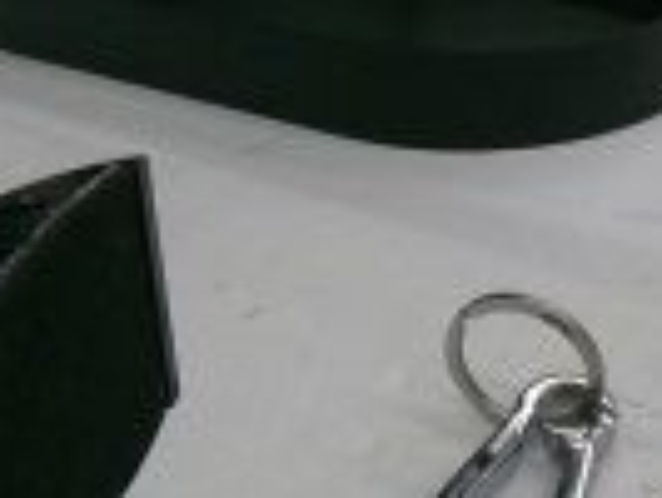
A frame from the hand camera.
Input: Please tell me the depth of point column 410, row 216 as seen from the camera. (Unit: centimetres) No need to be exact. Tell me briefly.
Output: The distance from the camera to point column 410, row 216 is 27cm.
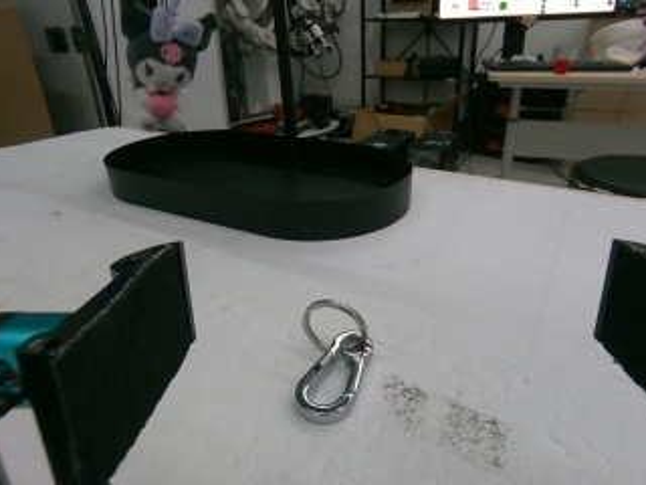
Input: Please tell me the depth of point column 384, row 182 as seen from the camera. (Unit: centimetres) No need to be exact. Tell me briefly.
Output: The distance from the camera to point column 384, row 182 is 40cm.
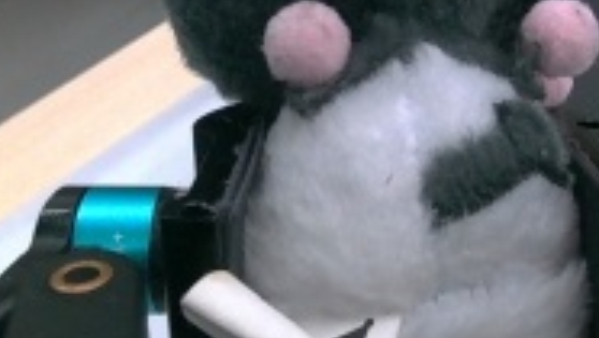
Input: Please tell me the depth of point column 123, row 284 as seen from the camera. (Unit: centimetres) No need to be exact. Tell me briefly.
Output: The distance from the camera to point column 123, row 284 is 7cm.
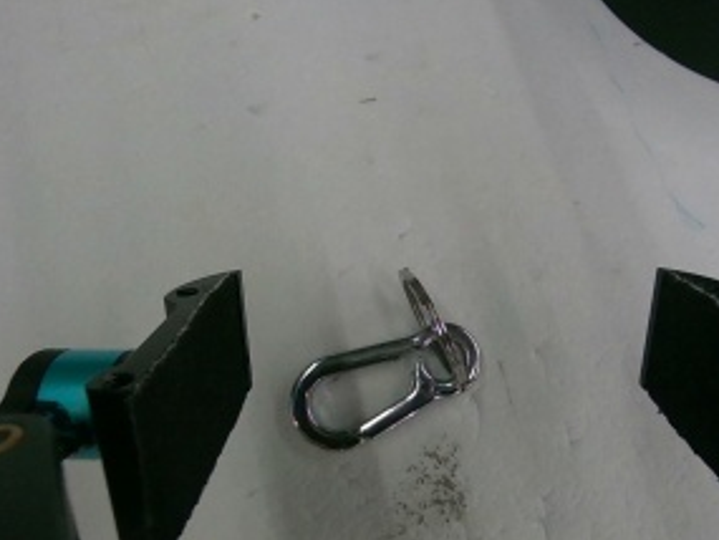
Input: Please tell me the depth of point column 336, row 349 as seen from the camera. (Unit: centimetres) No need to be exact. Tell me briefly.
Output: The distance from the camera to point column 336, row 349 is 14cm.
